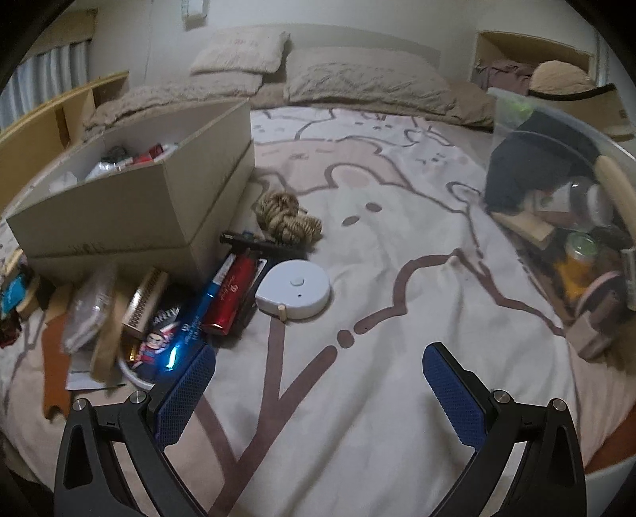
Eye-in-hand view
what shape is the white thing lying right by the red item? round, like a disc
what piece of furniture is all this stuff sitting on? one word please bed
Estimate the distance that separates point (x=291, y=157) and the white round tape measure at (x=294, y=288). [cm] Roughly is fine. 30 cm
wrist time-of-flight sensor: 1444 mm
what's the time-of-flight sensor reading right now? 1444 mm
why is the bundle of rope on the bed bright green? it isn't green, the bundle of rope is tan.
